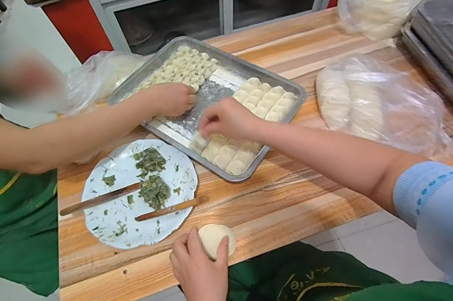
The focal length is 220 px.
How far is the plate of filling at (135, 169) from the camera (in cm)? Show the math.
Edges: (81, 195), (194, 195)
Physical span ≈ 22.4 cm
Apparent span = 194 − 81 = 113 px
Distance from the camera = focal length × physical span ÷ apparent span = 220 × 22.4 ÷ 113 = 43.6 cm
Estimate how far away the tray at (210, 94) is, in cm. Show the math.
Edges: (135, 70), (266, 155)
Physical span ≈ 36.3 cm
Apparent span = √((266 − 135)² + (155 − 70)²) = 156 px
Distance from the camera = focal length × physical span ÷ apparent span = 220 × 36.3 ÷ 156 = 51.2 cm
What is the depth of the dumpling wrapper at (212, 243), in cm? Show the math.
Edges: (200, 238), (235, 238)
Physical span ≈ 6.4 cm
Apparent span = 235 − 200 = 35 px
Distance from the camera = focal length × physical span ÷ apparent span = 220 × 6.4 ÷ 35 = 40.2 cm
